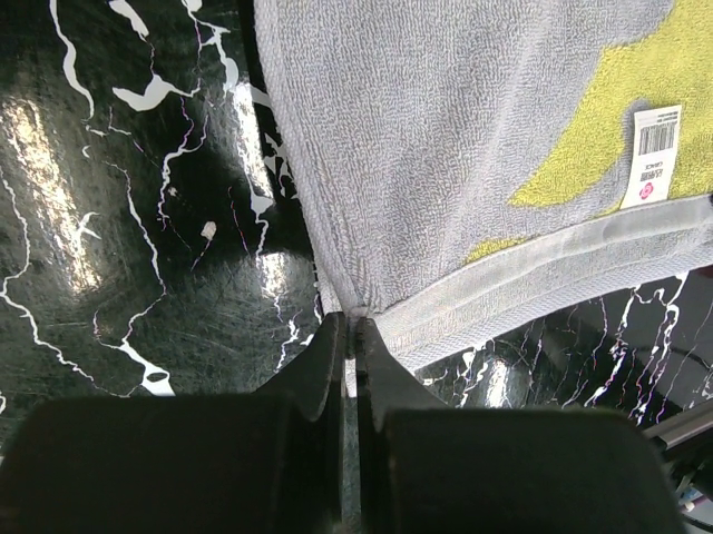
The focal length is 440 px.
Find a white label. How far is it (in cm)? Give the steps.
Position in the image: (657, 127)
Edges: (645, 203), (660, 108)
Span in pixels = sqrt((660 - 645)**2 + (203 - 108)**2) = 96 px
Real span ~ 4.8 cm
Depth = focal length * real span / span in pixels = 440 * 4.8 / 96 = 22.0 cm
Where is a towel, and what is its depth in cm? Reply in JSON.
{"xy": [461, 134], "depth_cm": 16.9}
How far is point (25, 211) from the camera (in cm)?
13.2
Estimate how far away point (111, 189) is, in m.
0.139
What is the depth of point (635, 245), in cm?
24.1
